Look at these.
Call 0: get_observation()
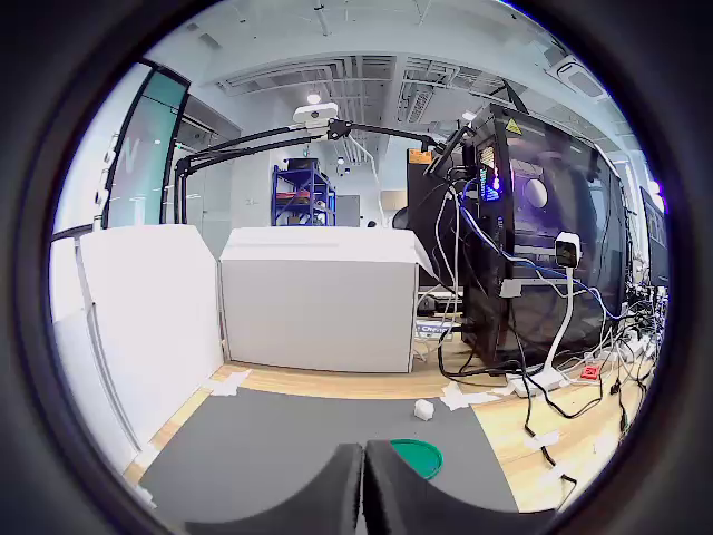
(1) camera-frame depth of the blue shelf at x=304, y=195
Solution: Roughly 4.088 metres from the viewpoint.
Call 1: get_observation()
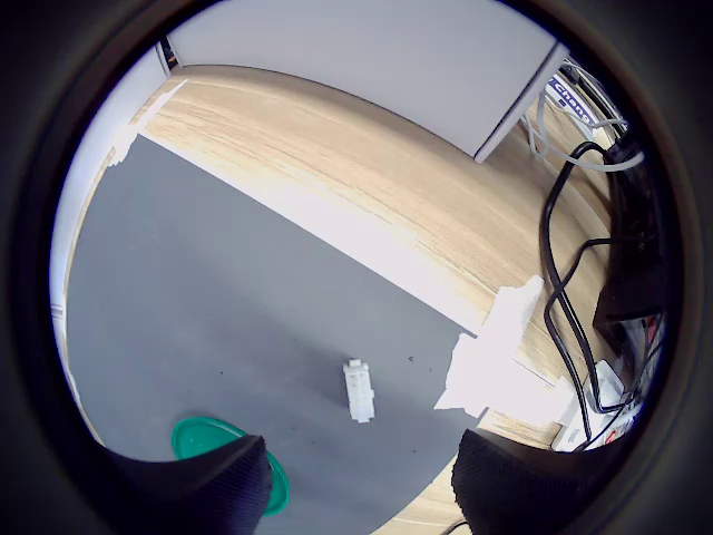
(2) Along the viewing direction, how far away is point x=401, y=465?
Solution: Somewhere near 0.146 metres.
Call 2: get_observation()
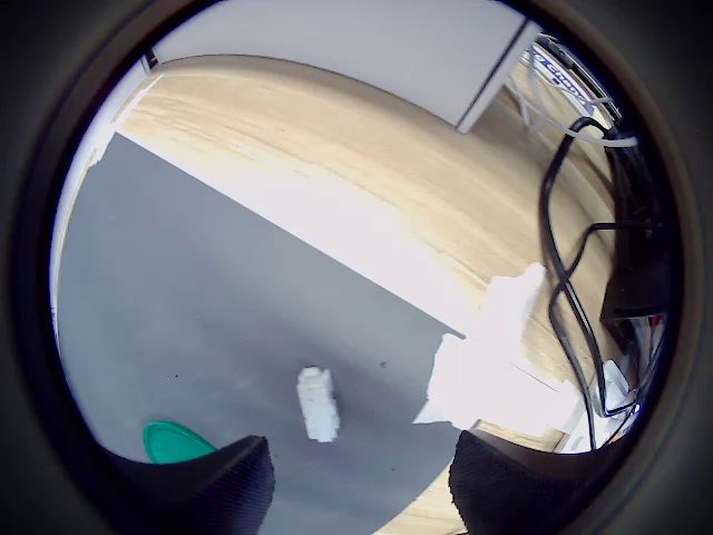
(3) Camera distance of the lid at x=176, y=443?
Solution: Estimated at 0.112 metres.
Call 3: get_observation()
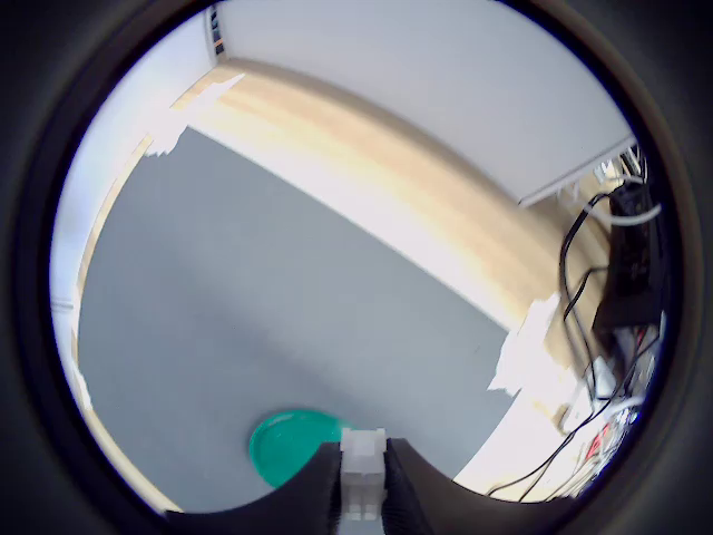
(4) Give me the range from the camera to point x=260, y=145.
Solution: That's 0.204 metres.
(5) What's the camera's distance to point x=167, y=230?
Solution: It's 0.189 metres away.
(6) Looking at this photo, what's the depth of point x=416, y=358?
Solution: The camera is 0.195 metres from point x=416, y=358.
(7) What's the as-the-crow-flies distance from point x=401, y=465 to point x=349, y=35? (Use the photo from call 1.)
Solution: That's roughly 0.247 metres.
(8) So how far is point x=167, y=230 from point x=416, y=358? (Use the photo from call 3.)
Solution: Close to 0.200 metres.
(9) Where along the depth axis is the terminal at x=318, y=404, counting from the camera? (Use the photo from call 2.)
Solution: Maybe 0.104 metres.
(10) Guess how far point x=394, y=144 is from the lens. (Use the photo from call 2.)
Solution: Maybe 0.142 metres.
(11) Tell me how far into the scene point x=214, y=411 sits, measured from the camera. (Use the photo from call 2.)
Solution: Point x=214, y=411 sits about 0.121 metres away.
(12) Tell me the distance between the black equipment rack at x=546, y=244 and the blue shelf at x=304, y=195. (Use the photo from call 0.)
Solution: That's roughly 3.926 metres.
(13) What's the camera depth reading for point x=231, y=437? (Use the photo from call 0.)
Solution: Point x=231, y=437 sits about 0.303 metres away.
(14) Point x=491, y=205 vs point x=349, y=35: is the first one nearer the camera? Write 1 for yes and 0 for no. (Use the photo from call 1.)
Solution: 0
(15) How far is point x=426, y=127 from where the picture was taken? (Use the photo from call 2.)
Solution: 0.145 metres or so.
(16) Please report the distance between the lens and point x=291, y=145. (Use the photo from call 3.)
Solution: The camera is 0.206 metres from point x=291, y=145.
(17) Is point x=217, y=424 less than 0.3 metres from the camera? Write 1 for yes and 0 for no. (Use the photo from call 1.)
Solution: 1
